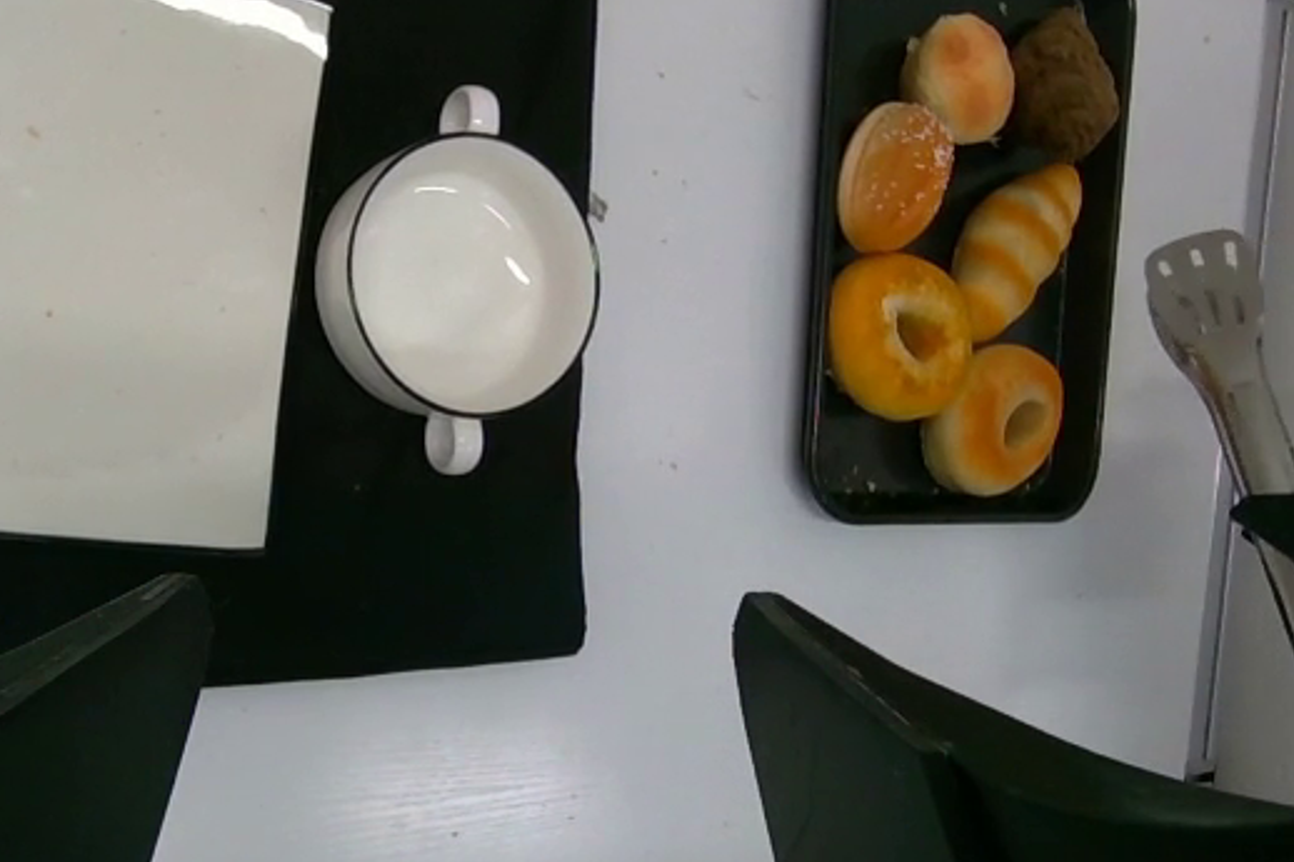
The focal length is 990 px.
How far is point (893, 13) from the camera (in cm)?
52.9
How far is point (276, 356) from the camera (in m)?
0.38
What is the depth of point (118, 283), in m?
0.35
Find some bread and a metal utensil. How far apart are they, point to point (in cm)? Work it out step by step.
Bread: at (1012, 246), depth: about 54.6 cm
Metal utensil: at (1207, 298), depth: about 50.7 cm
Gap across the image: about 9.0 cm
Depth gap = 54.6 - 50.7 = 3.9 cm
Straight-line distance = sqrt(gap across the image^2 + depth gap^2) = sqrt(9.0^2 + 3.9^2) = 9.8 cm
